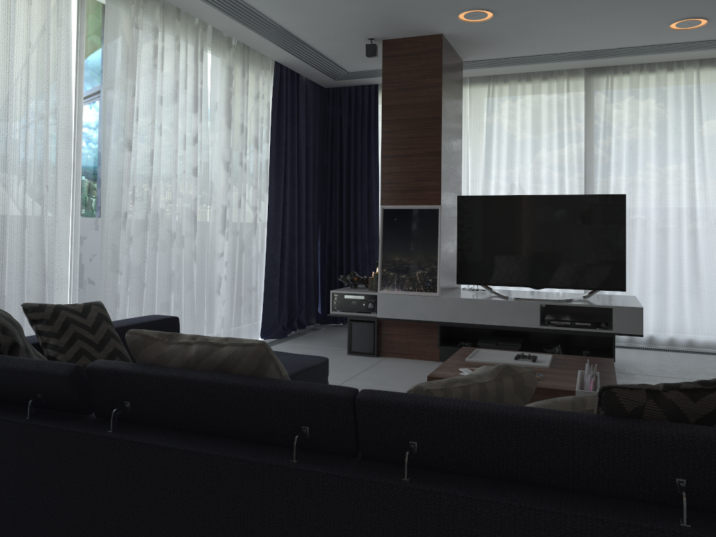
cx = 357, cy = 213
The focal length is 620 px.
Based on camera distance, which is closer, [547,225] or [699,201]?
[547,225]

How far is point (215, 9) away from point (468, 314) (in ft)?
9.47

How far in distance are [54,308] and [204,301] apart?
2091 mm

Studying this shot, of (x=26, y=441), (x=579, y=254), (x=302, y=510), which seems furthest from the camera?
(x=579, y=254)

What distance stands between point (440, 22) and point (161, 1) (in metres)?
1.99

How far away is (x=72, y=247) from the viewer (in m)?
3.71

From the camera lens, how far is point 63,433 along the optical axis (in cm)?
169

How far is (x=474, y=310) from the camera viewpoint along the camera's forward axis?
4.62m

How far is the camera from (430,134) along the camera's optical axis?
484 centimetres

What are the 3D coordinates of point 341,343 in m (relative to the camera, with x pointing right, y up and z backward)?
(-0.15, -1.16, -5.48)

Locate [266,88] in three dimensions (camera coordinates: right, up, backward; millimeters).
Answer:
(-836, 1136, -5615)

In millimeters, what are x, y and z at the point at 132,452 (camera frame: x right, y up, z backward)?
(-584, -620, -1600)

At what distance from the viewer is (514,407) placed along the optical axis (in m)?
1.36

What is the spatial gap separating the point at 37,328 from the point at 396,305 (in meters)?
2.79

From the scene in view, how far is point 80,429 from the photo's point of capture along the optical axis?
1.68m

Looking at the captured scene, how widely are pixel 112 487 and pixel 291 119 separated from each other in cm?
472

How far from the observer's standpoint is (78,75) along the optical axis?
3746 mm

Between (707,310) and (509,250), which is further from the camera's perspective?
(707,310)

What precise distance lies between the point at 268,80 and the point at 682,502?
16.4ft

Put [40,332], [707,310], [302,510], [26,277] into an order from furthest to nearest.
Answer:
[707,310] > [26,277] > [40,332] > [302,510]

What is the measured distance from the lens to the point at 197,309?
468 cm

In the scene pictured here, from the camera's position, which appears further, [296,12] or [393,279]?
[393,279]

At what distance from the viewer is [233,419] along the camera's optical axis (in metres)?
1.60
